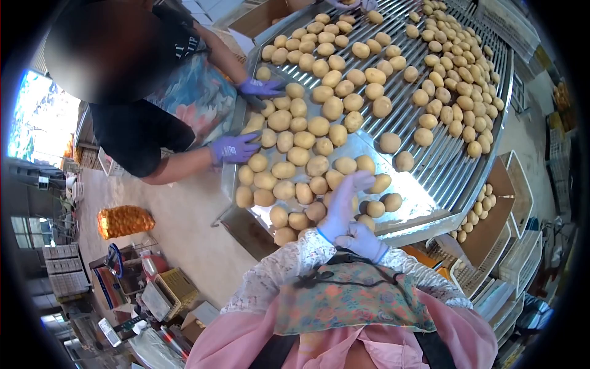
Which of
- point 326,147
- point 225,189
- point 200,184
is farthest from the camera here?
point 200,184

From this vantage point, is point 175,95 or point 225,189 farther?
point 225,189

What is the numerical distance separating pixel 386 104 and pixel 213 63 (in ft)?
1.856

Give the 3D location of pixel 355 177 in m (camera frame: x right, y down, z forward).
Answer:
(0.125, -0.004, 0.377)

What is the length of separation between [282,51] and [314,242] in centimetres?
65.2

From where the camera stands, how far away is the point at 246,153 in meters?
0.528

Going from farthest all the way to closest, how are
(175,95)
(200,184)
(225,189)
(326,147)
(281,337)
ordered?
(200,184), (225,189), (326,147), (175,95), (281,337)

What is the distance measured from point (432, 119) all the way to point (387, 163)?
216 millimetres

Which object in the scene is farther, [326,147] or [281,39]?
[281,39]

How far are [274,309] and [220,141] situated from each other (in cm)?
44.7

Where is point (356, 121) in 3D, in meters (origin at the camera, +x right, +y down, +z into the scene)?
(0.183, -0.173, 0.528)

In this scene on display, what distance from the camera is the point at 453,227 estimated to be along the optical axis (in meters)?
0.436

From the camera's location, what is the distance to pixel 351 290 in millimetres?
251

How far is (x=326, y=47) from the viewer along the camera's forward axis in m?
0.569

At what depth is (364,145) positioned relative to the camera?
566mm

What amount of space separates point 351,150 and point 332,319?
1.602 feet

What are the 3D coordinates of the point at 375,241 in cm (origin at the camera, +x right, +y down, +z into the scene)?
(18.6, 14.1, 39.1)

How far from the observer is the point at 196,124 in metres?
0.415

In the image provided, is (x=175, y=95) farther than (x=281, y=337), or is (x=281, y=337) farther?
(x=175, y=95)

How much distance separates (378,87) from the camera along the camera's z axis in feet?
1.691

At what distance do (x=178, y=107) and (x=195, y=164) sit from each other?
0.194 m

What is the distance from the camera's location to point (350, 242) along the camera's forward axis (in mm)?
392

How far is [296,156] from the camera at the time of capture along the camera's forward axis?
1.897 ft
